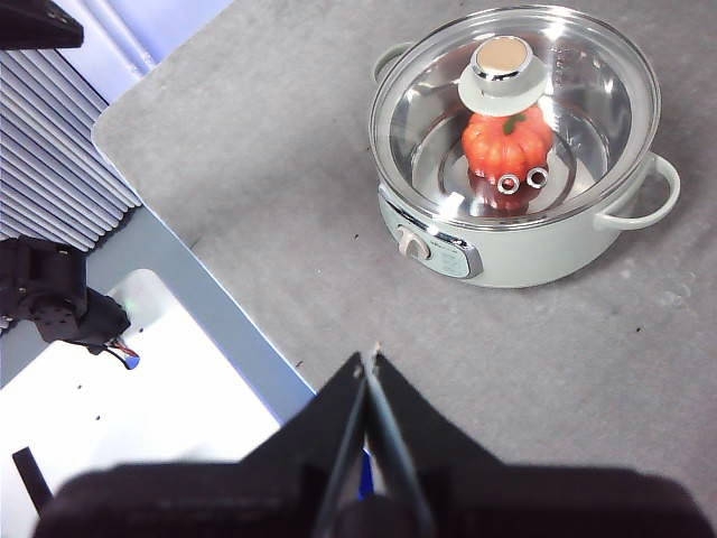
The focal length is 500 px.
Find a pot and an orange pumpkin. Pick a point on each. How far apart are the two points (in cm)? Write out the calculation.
Pot: at (527, 240), depth ~ 40.2 cm
Orange pumpkin: at (509, 145), depth ~ 46.3 cm
Offset across the image ~ 9.0 cm
Depth offset = 46.3 - 40.2 = 6.1 cm
Distance = sqrt(offset across the image**2 + depth offset**2) = sqrt(9.0**2 + 6.1**2) = 10.9 cm
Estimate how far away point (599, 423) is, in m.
0.441
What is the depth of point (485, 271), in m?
0.457
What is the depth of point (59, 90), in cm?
129.4
